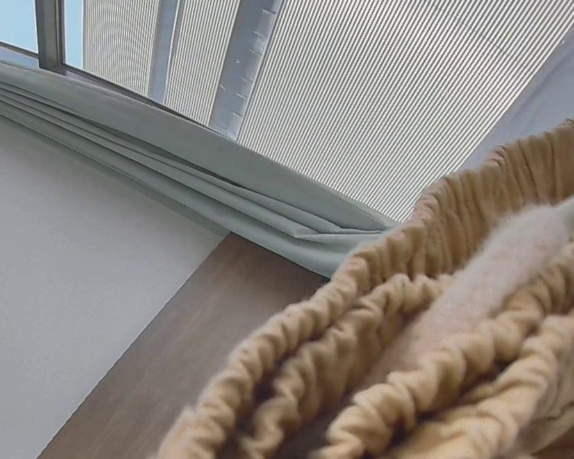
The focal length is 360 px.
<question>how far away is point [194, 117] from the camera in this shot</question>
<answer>I'd say 131 centimeters.</answer>
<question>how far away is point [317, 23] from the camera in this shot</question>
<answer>I'd say 101 centimeters.</answer>
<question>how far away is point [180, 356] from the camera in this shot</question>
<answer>I'd say 97 centimeters.</answer>
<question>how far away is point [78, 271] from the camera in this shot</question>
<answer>I'd say 108 centimeters.</answer>
